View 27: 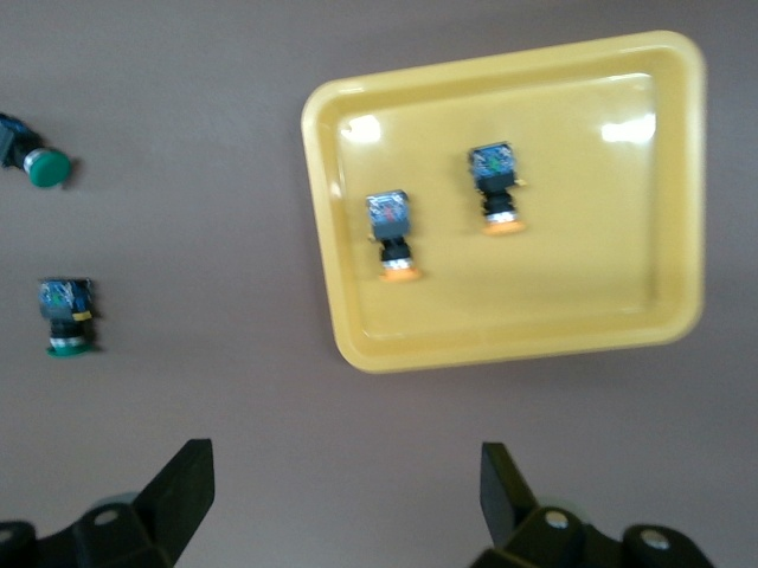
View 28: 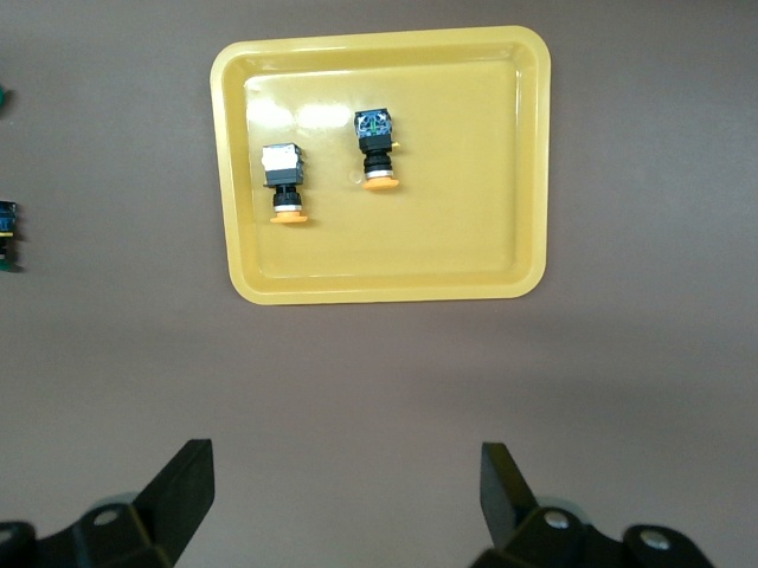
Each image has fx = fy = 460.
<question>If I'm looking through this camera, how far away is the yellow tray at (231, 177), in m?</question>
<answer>0.475 metres</answer>
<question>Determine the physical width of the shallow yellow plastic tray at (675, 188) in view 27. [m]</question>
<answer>0.340 metres</answer>
